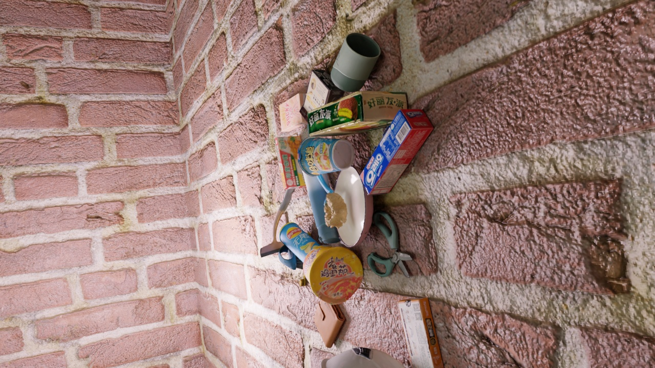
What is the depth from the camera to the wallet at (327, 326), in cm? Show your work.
Opposite edges: (338, 305), (325, 346)
Actual size across the view ≈ 12.1 cm
Apparent size = √((338 − 325)² + (346 − 305)²) = 43 px
Focal length ≈ 470 px
Depth = focal length × actual size ÷ apparent size = 470 × 12.1 ÷ 43 = 132.3 cm
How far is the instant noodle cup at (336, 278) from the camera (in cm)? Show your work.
Opposite edges: (303, 273), (363, 273)
Actual size across the view ≈ 15.0 cm
Apparent size = 363 − 303 = 60 px
Depth = focal length × actual size ÷ apparent size = 470 × 15.0 ÷ 60 = 117.5 cm
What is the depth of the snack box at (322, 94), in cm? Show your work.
Opposite edges: (302, 116), (343, 91)
Actual size across the view ≈ 12.4 cm
Apparent size = √((343 − 302)² + (116 − 91)²) = 48 px
Depth = focal length × actual size ÷ apparent size = 470 × 12.4 ÷ 48 = 121.4 cm
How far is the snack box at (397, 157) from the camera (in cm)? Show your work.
Opposite edges: (423, 110), (367, 192)
Actual size across the view ≈ 20.2 cm
Apparent size = √((423 − 367)² + (192 − 110)²) = 99 px
Depth = focal length × actual size ÷ apparent size = 470 × 20.2 ÷ 99 = 95.9 cm
